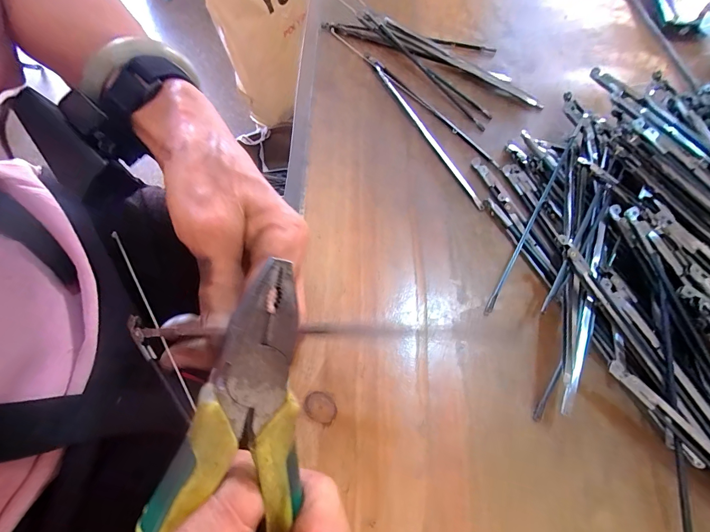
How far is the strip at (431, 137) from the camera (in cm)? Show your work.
Opposite edges: (370, 61), (482, 208)
Physical span ≈ 15.4 cm
Apparent span = √((482 - 370)² + (208 - 61)²) = 185 px
Focal length ≈ 350 px
Depth = focal length × physical span / apparent span = 350 × 15.4 / 185 = 29.1 cm
